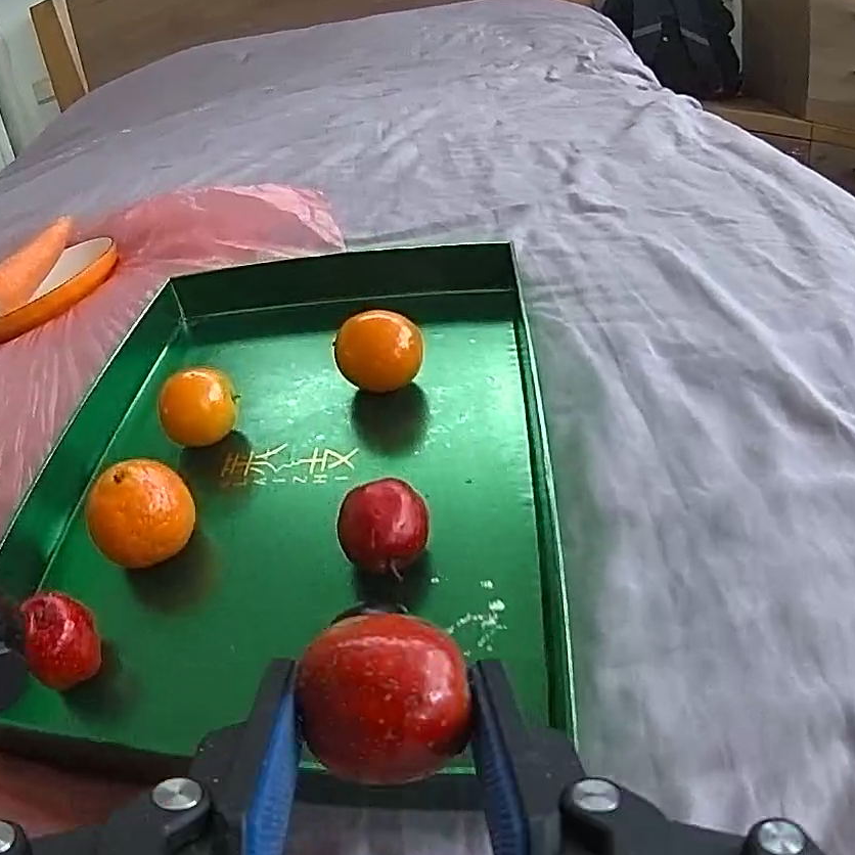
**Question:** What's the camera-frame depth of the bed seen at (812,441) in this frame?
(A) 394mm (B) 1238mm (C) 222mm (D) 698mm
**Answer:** (C) 222mm

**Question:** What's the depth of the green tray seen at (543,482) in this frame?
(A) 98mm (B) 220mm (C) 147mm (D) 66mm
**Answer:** (B) 220mm

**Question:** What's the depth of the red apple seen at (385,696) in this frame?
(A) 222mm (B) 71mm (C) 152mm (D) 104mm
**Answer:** (D) 104mm

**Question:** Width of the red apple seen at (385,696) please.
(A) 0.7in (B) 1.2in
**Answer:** (B) 1.2in

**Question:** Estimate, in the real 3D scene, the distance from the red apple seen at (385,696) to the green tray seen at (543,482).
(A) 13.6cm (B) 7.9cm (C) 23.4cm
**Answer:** (A) 13.6cm

